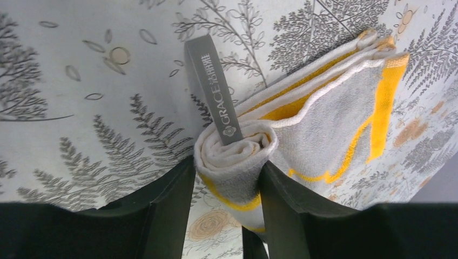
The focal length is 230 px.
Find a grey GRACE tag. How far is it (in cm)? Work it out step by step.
Pixel: (213, 87)
Edges: (195, 38), (233, 142)
Size in the image = sqrt((233 - 195)^2 + (142 - 38)^2) = 111 px
Physical size: about 5.8 cm
Depth = focal length * physical size / size in the image = 230 * 5.8 / 111 = 12.0 cm
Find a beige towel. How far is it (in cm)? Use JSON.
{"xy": [335, 123], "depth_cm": 17.6}
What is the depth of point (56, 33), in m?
0.083
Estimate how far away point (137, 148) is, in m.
0.126
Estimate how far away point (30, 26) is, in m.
0.079
